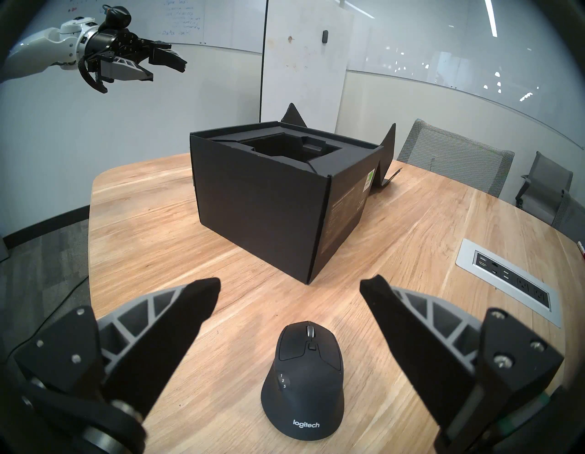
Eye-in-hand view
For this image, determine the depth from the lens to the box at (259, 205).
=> The depth is 10.9 inches.
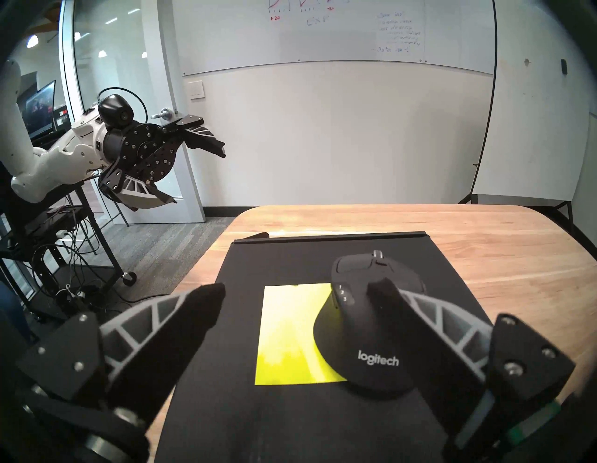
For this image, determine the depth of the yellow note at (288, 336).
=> The depth is 5.6 inches.
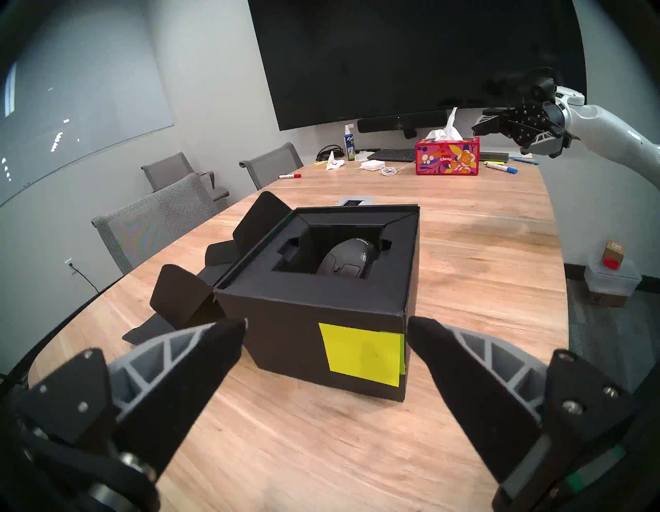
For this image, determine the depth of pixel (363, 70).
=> The depth is 45.8 inches.
